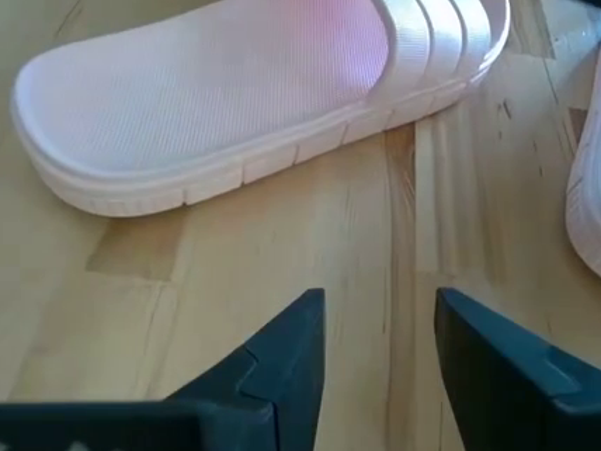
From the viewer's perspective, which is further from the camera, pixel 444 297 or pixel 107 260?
pixel 107 260

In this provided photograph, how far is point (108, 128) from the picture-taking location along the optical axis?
0.583ft

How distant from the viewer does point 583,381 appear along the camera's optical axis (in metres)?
0.058

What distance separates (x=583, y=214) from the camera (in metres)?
0.182

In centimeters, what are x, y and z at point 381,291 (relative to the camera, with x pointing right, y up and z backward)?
(3.2, -2.6, -17.6)

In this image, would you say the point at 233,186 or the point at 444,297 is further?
the point at 233,186

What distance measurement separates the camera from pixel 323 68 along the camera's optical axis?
210 millimetres

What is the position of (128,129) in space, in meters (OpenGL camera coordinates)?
(-0.065, 0.036, -0.180)

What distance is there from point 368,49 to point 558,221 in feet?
0.389

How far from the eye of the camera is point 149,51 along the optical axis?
0.201 m

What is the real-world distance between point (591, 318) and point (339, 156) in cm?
12.8

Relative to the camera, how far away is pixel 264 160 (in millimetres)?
189

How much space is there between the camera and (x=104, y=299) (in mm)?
167

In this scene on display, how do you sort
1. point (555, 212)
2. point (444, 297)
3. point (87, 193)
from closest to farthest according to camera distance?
point (444, 297)
point (87, 193)
point (555, 212)

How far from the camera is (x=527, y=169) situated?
21.3 centimetres

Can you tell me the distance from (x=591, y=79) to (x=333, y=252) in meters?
0.198

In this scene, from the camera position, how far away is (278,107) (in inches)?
7.87

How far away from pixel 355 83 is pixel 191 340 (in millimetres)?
128

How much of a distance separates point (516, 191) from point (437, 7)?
9.0 centimetres

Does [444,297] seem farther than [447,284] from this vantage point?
No

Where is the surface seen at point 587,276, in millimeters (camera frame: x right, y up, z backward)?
(125, -22, -186)

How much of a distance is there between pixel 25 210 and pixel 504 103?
22.9cm

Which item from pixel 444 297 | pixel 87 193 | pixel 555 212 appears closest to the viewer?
pixel 444 297
